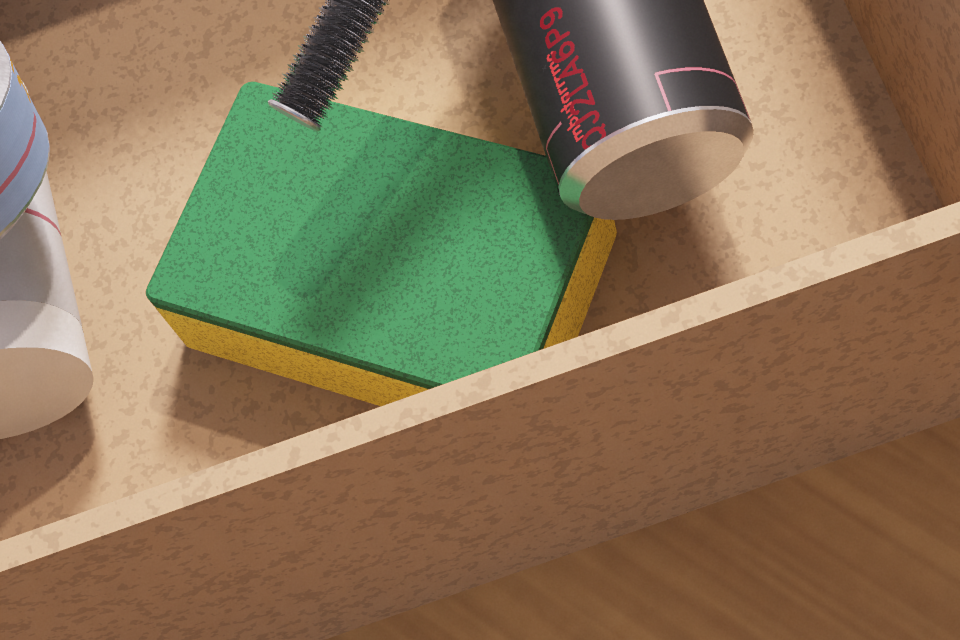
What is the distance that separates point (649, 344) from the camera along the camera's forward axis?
0.40 metres

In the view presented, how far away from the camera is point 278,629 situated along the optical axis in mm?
493

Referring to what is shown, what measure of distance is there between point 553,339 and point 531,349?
0.01m

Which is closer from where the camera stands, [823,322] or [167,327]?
[823,322]

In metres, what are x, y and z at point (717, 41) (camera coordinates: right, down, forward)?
(0.062, -0.072, 0.482)

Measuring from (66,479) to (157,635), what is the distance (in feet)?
0.29

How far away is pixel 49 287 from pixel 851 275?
0.772 feet

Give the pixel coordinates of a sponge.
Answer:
(373, 252)

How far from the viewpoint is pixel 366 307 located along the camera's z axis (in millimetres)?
506

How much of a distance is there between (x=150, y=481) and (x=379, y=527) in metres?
0.11

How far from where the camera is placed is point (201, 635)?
479mm

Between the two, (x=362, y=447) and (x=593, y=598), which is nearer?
(x=362, y=447)

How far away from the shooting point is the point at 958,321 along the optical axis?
44.3 centimetres

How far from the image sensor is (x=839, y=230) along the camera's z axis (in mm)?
531

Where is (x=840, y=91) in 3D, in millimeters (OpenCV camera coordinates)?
(106, -67, 548)

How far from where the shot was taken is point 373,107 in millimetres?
574

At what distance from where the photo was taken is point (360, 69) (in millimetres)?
581

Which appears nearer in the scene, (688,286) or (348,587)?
(348,587)
